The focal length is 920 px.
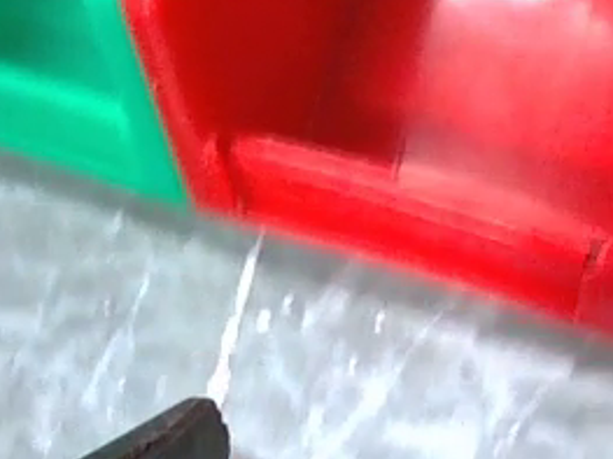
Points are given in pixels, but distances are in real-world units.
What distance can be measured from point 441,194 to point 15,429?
17.4cm

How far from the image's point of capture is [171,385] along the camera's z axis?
0.28 metres

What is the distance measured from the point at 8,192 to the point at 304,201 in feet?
0.43

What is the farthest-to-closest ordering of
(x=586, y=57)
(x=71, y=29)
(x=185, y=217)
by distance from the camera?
(x=71, y=29)
(x=185, y=217)
(x=586, y=57)

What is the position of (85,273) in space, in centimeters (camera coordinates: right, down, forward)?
(-6.7, 1.4, 30.1)

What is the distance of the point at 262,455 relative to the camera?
26.7cm

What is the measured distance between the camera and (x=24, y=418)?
0.30m

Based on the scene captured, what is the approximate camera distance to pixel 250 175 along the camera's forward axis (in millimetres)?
229

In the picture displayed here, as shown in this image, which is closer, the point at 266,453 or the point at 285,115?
the point at 285,115

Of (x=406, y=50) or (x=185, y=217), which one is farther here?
(x=185, y=217)

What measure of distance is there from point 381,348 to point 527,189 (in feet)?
0.20

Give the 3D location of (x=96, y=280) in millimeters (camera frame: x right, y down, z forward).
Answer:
(-63, 16, 298)

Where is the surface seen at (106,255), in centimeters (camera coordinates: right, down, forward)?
(-6.0, 0.9, 29.8)

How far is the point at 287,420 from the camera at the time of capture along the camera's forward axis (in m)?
0.27

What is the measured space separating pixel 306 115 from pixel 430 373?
7.7cm

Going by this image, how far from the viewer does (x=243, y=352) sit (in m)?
0.27

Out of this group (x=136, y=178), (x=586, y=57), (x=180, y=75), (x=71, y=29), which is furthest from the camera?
(x=71, y=29)

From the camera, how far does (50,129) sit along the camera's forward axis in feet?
0.86

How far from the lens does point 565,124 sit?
0.24m

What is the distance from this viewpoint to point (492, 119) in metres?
0.24
